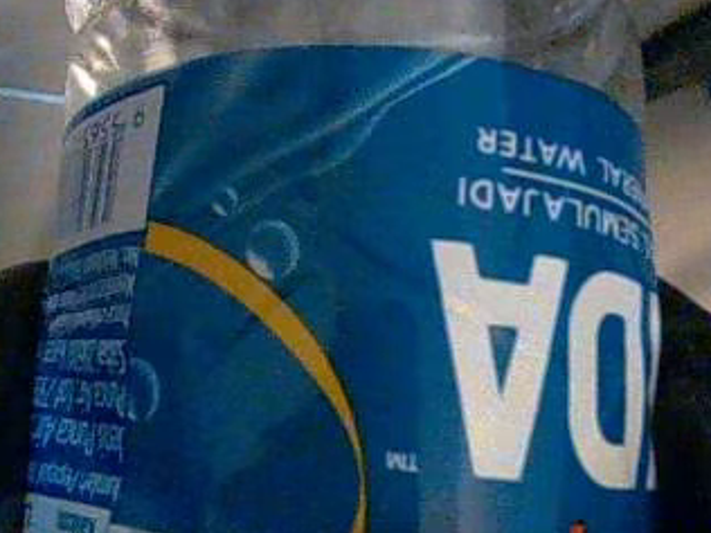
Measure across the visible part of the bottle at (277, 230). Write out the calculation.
Real span ≈ 4.7 cm
Edge pixels: (57, 226), (648, 238)
Span in the image = sqrt((648 - 57)^2 + (238 - 226)^2) = 591 px
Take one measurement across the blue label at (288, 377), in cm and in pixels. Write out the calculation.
Real span ≈ 4.6 cm
Edge pixels: (41, 356), (646, 409)
Span in the image = sqrt((646 - 41)^2 + (409 - 356)^2) = 607 px
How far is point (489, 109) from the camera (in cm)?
6.3
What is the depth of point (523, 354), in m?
0.061
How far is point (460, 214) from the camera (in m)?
0.061
